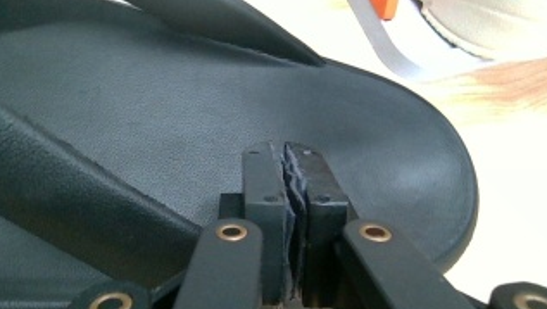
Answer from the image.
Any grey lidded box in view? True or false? false
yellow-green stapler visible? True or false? false
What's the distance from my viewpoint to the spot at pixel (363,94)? 17 cm
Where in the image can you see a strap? (6,176)
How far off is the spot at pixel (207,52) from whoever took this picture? 16 cm
